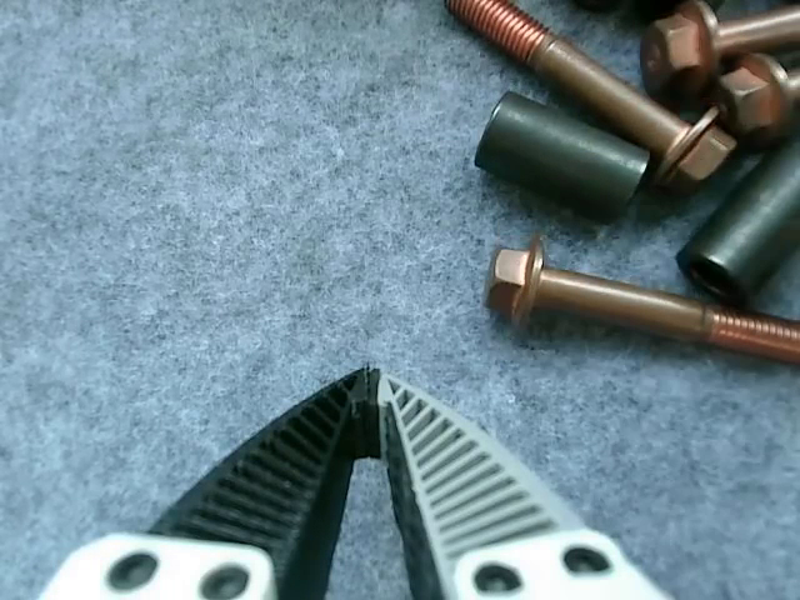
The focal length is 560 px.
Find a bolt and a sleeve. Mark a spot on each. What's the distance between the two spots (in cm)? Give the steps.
Bolt: at (600, 299), depth ≈ 15.9 cm
Sleeve: at (563, 155), depth ≈ 15.7 cm
Difference across the image ≈ 4.1 cm
Depth difference = 15.9 - 15.7 = 0.2 cm
Straight-line distance = √(difference across the image² + depth difference²) = √(4.1² + 0.2²) = 4.1 cm
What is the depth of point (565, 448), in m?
0.168
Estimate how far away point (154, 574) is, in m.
0.070
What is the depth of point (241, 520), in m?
0.086
